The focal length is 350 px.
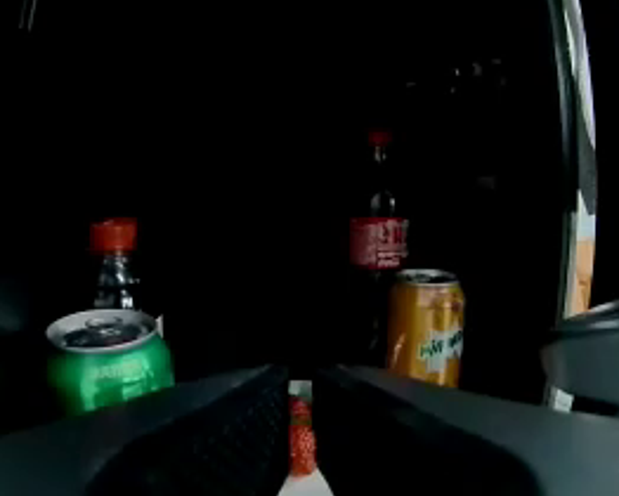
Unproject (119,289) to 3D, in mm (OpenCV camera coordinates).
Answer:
(-120, 29, 213)

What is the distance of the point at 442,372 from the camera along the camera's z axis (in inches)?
10.62

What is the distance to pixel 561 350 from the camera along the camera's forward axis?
0.371ft

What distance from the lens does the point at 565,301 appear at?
24.9cm

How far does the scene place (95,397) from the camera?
0.136 m

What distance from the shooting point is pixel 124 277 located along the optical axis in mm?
216

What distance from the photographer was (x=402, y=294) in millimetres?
278

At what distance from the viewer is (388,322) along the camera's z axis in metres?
0.291

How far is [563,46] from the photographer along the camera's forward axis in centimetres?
21.3

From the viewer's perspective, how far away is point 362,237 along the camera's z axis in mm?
320
